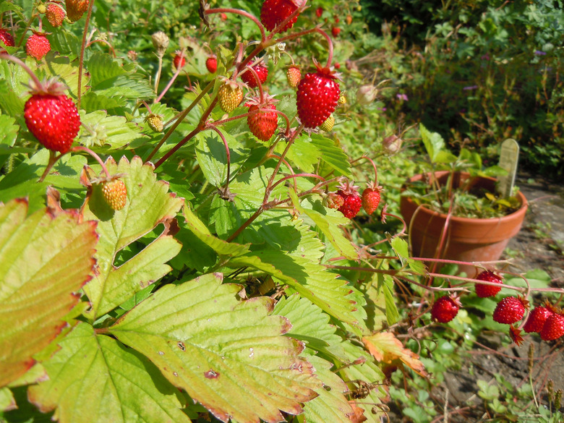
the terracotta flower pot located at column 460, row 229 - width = 11.2 centimeters.
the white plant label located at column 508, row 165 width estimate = 1.8 centimeters.
